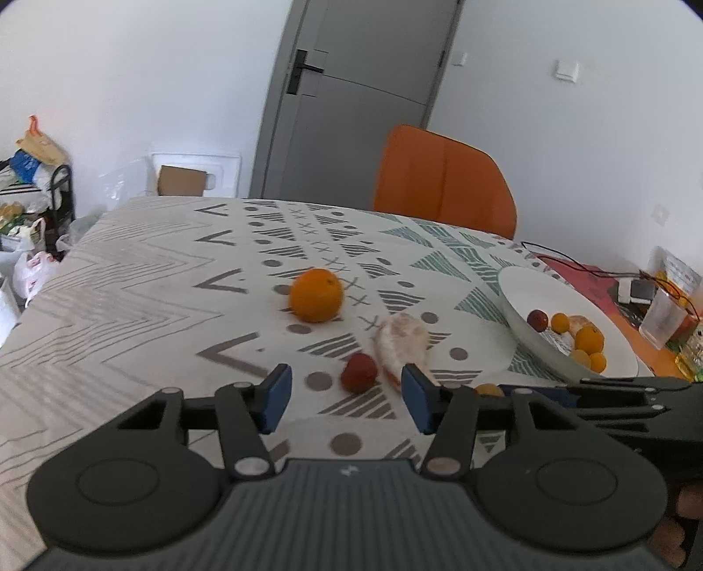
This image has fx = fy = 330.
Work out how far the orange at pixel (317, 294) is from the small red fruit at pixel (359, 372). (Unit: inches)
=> approximately 2.7 in
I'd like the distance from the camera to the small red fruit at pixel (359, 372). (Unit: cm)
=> approximately 19.4 cm
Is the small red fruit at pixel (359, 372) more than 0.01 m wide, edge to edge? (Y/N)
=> Y
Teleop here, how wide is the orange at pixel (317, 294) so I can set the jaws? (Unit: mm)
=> approximately 41 mm
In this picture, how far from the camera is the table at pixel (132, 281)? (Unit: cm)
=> approximately 22.5 cm
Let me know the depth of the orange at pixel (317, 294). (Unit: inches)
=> approximately 9.2 in
